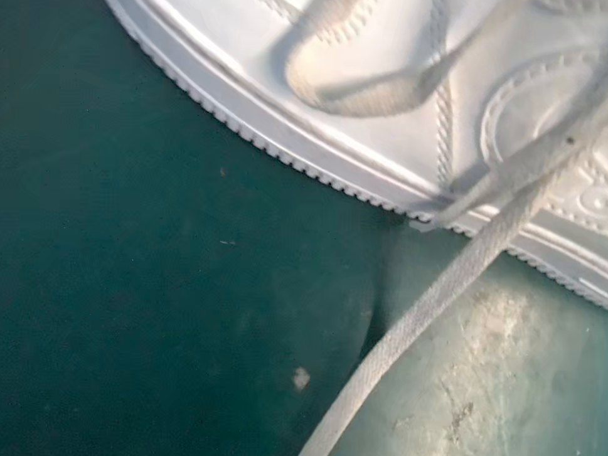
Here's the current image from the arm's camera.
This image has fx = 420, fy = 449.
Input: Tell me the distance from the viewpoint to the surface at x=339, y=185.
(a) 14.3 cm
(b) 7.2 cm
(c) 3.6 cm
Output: (a)
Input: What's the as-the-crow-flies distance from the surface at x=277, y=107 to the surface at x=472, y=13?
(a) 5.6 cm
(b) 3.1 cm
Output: (a)
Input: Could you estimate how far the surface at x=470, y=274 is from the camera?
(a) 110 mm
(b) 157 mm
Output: (a)
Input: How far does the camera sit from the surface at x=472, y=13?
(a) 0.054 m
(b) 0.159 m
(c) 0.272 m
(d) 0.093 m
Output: (d)
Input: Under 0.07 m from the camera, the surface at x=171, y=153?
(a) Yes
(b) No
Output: (b)
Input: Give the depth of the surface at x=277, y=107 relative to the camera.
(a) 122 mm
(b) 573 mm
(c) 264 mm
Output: (a)
